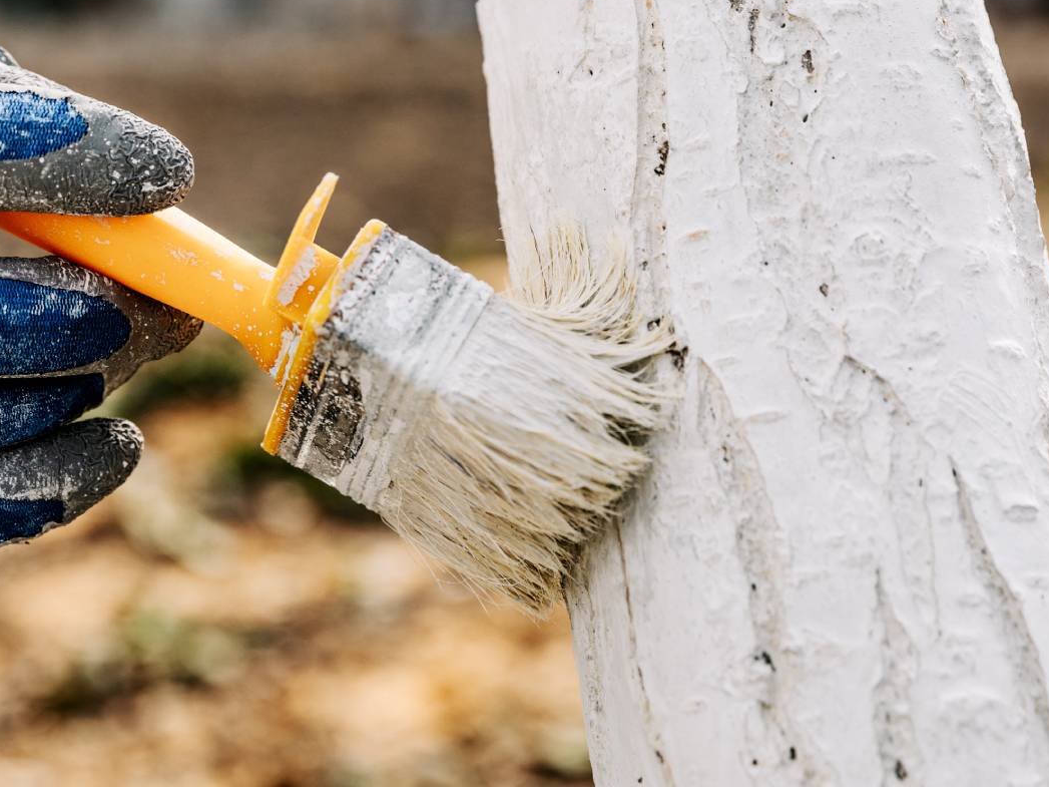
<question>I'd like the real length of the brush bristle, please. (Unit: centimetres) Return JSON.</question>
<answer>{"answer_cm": 6.9}</answer>
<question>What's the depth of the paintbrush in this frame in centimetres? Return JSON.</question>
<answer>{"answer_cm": 33.6}</answer>
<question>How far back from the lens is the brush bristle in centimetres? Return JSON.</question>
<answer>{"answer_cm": 33.4}</answer>
